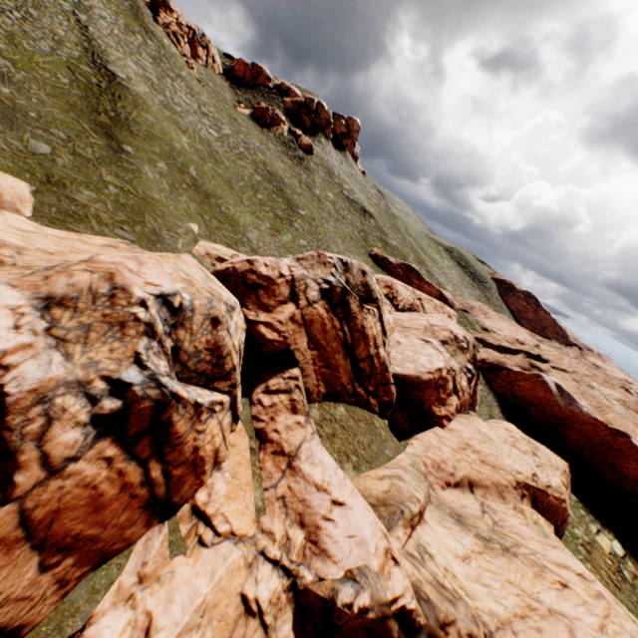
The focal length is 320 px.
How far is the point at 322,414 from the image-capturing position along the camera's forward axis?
21.9 metres

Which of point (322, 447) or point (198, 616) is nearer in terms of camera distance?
point (198, 616)

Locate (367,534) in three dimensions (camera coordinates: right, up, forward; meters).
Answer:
(2.34, -10.47, 15.47)

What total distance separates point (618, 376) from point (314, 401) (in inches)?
3664

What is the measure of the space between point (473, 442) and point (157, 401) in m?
25.8

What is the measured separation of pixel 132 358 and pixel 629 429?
57.8 meters

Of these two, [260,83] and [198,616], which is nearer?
[198,616]

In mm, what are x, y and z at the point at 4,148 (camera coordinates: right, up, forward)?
(-19180, 10426, 19453)

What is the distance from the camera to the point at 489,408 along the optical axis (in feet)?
128

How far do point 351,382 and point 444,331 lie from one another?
14603 mm

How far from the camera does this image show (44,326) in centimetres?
995

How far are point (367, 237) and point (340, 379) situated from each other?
3591 cm

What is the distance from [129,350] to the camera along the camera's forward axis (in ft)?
35.9

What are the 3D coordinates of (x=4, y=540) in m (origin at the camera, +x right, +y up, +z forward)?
(-7.98, -5.63, 8.09)

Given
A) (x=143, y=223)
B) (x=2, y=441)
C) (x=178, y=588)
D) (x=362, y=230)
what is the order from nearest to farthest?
(x=2, y=441) → (x=178, y=588) → (x=143, y=223) → (x=362, y=230)

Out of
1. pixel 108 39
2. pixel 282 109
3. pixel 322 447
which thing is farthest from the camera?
pixel 282 109

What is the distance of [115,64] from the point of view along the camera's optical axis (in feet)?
103

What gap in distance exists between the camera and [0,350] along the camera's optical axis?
860 cm

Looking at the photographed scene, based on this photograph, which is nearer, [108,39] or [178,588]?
[178,588]

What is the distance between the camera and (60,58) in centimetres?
2741

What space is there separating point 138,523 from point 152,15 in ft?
207

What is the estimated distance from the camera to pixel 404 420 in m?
26.7

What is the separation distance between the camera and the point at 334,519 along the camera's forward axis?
1555 centimetres
